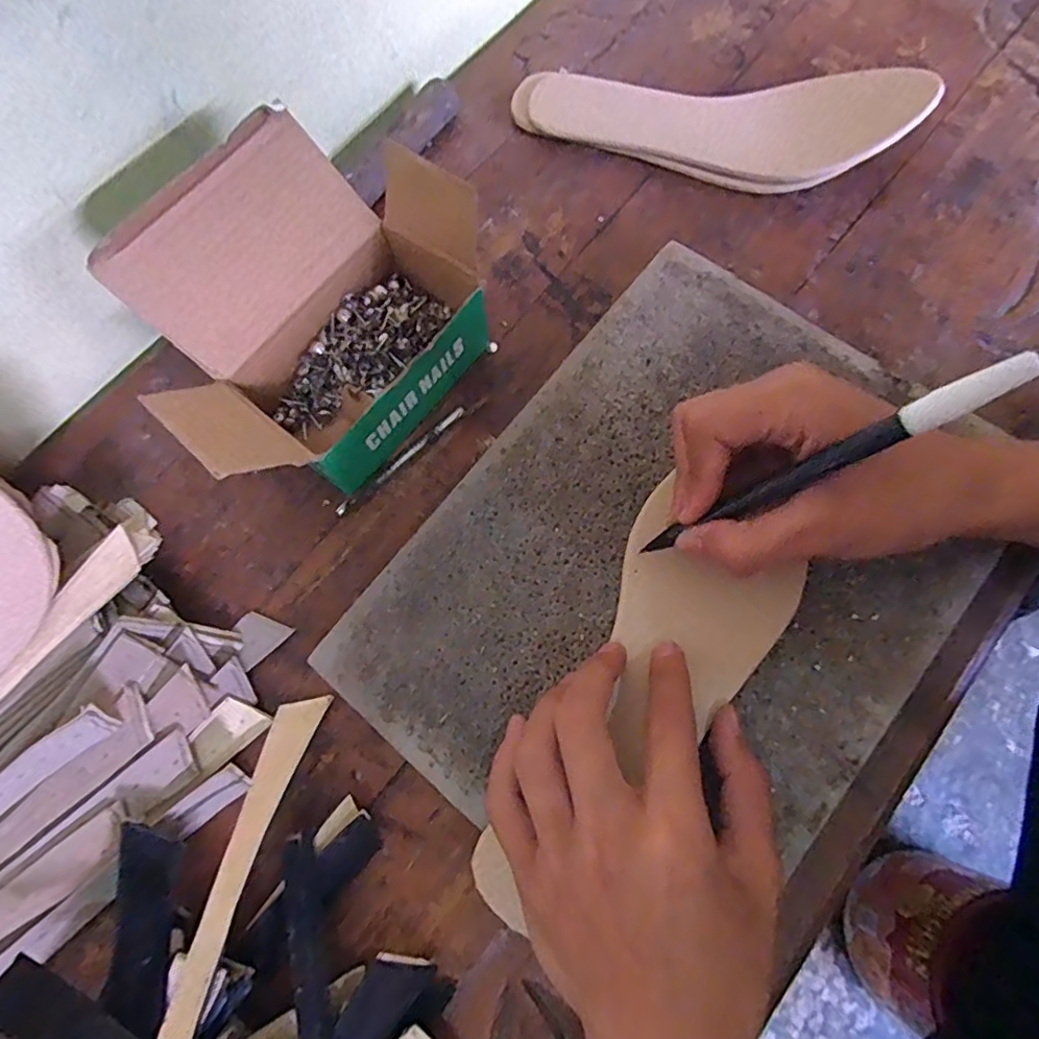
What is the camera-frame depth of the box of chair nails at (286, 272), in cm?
30.0
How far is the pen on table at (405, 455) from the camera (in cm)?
32.6
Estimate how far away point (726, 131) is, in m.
0.347
